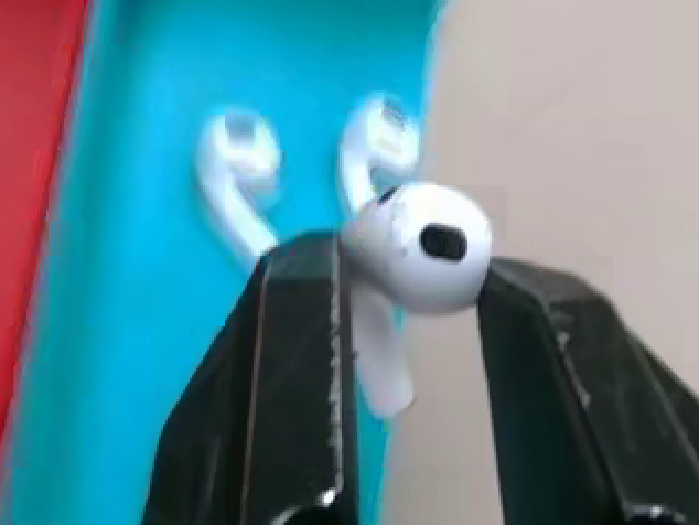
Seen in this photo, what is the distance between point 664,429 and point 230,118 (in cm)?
13.1

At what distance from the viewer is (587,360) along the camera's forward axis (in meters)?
0.073

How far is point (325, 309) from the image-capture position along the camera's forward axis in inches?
3.02

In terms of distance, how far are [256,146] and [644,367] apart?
121mm

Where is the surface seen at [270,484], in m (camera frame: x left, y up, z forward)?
(0.005, -0.015, 0.061)

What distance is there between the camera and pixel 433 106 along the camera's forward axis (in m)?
0.196

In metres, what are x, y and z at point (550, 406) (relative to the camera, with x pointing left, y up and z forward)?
(-0.017, -0.012, 0.073)

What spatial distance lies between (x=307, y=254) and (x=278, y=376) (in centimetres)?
2.3

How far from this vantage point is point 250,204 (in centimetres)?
18.0

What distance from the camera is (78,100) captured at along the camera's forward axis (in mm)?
165

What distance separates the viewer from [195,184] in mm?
179

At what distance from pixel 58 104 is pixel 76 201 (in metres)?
0.022

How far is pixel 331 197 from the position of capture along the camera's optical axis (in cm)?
18.7

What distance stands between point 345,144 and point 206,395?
122mm

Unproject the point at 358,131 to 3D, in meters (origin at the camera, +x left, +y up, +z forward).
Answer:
(-0.002, 0.028, 0.185)

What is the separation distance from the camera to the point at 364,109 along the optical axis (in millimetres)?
188

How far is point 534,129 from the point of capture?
203 millimetres

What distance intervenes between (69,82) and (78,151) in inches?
0.58
